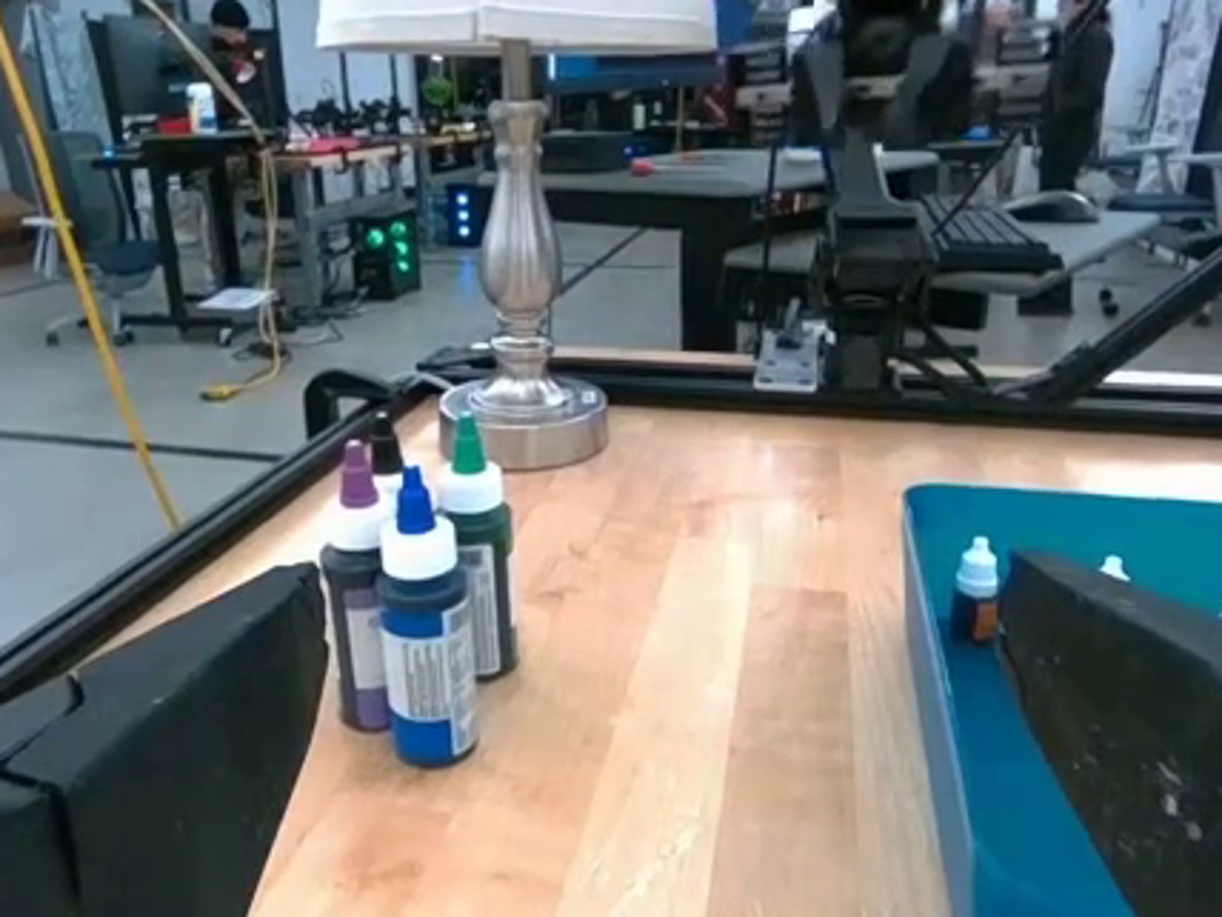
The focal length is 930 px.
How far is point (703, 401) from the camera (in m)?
0.74
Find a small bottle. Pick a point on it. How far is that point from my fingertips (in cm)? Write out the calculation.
Where the fingertips would meet: pixel (655, 579), depth ≈ 11.0 cm
Small bottle: pixel (478, 509), depth ≈ 39.0 cm
Forward = object depth - fingertip depth = 39.0 - 11.0 = 28.0 cm
Right of the fingertips ≈ -4.9 cm
Down from the fingertips ≈ 2.0 cm
Total distance = √(forward² + right² + down²) = √(28.0² + (-4.9)² + 2.0²) = 28.5 cm
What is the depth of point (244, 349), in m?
3.76
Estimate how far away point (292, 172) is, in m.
3.73
